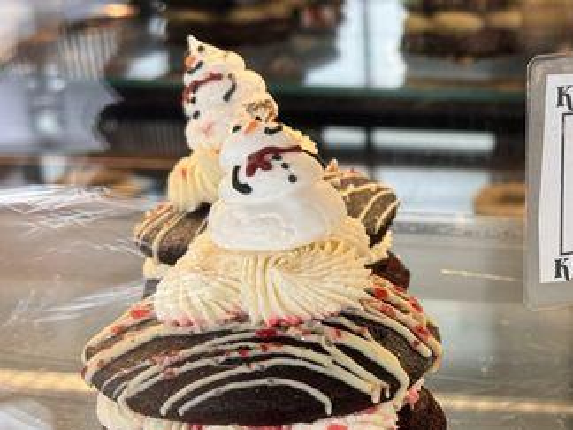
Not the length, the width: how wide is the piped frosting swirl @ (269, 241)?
Close to 4.8 cm.
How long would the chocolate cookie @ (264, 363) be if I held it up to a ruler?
My estimate is 8.4 cm.
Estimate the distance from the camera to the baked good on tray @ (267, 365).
Roughly 48.6 cm from the viewpoint.
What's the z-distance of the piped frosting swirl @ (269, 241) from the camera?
Close to 49.4 cm.
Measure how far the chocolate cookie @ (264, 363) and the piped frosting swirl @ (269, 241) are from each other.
Around 3.0 cm, point to point.
